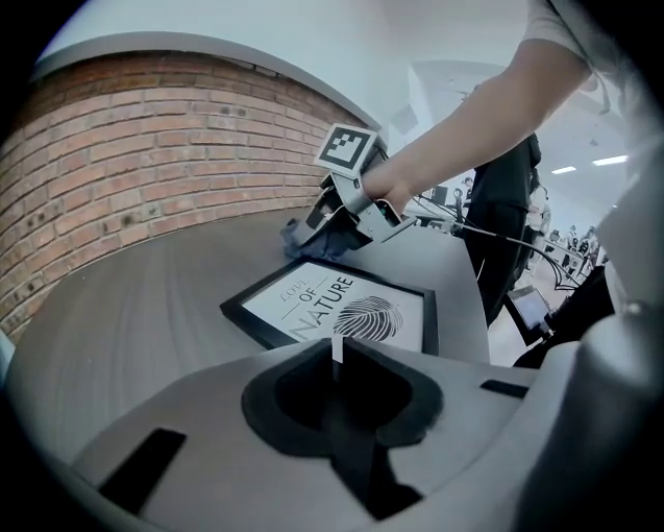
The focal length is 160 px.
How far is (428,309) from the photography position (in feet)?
0.53

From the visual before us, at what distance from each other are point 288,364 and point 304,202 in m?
0.92

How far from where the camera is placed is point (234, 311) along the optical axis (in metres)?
0.14

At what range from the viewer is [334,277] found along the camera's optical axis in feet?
0.69

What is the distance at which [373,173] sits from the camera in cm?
17.4

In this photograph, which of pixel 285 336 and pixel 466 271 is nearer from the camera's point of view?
pixel 285 336

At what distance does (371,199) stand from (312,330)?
0.546ft

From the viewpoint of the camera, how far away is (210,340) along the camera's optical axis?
0.12 meters

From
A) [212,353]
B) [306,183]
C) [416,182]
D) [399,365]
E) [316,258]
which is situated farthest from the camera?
[306,183]

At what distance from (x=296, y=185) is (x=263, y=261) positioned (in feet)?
2.27

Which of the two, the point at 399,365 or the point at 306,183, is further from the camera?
the point at 306,183

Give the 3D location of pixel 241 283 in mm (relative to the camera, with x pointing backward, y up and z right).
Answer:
(-200, -24, -125)

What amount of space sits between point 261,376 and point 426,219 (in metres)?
1.36

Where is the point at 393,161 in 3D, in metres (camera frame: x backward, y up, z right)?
(-0.165, 0.129, 0.075)

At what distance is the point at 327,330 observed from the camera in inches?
5.31

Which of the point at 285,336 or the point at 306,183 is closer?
the point at 285,336

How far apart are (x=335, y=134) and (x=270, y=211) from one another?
25.61 inches

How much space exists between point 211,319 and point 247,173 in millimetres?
674

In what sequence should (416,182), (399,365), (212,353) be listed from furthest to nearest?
(416,182) → (212,353) → (399,365)

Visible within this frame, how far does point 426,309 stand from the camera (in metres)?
0.16

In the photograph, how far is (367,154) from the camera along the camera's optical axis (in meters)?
0.16

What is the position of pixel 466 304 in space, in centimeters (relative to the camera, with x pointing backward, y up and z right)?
(-17.7, -5.4, 18.7)

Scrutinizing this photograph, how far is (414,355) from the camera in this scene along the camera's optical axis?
7.7 cm
